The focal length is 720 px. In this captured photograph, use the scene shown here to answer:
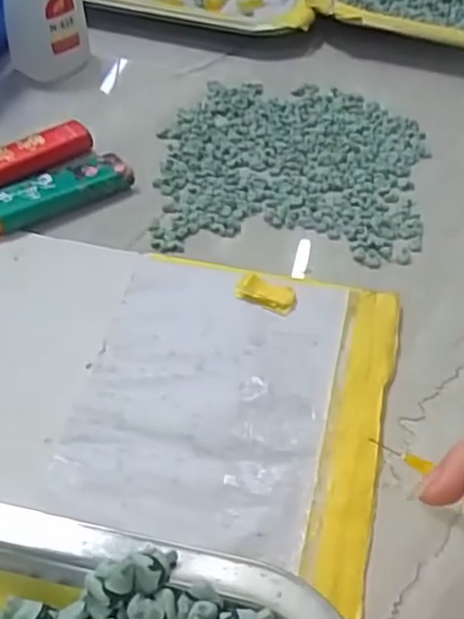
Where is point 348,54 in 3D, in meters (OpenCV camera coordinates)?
(0.070, -0.153, 0.445)

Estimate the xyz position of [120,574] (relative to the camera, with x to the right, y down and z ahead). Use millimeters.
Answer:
(-30, 71, 186)

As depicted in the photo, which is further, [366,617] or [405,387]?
[405,387]

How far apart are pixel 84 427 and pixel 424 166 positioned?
223mm

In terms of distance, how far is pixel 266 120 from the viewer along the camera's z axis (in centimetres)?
38.8

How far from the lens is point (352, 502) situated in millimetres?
233

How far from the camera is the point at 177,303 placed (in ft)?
0.951

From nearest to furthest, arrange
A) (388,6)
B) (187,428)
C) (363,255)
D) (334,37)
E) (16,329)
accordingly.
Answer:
(187,428), (16,329), (363,255), (334,37), (388,6)

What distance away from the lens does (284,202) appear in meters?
0.343

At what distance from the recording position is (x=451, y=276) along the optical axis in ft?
1.029

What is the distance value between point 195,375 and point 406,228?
0.131 meters

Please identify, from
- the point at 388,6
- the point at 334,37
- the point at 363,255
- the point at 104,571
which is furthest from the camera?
the point at 388,6

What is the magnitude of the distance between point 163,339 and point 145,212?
0.280 ft

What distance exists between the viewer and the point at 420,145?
1.253 ft

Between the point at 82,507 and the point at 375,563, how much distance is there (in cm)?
9.5

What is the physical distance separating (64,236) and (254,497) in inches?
6.06

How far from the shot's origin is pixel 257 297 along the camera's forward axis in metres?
0.292

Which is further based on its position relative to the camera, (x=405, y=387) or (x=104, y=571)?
(x=405, y=387)

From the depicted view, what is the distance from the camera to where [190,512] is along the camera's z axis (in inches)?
8.91

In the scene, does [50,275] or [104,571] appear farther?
[50,275]

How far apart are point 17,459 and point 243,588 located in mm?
91

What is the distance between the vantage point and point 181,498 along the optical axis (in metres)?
0.230

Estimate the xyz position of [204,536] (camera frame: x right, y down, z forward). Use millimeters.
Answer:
(-9, 72, 221)
